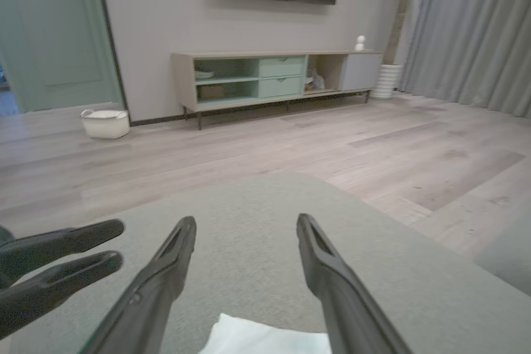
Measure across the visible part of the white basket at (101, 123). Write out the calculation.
Actual span ≈ 31.2 cm
Opposite edges: (82, 123), (129, 124)
Span in the image = √((129 − 82)² + (124 − 123)²) = 47 px
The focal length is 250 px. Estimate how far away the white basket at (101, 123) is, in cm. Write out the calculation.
Distance = focal length × actual span ÷ span in the image = 250 × 31.2 ÷ 47 = 166.0 cm
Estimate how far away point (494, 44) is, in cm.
236.8
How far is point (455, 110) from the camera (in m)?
2.482
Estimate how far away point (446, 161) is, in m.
1.420
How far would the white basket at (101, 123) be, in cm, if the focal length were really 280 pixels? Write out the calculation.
Distance = focal length × actual span ÷ span in the image = 280 × 31.2 ÷ 47 = 185.9 cm
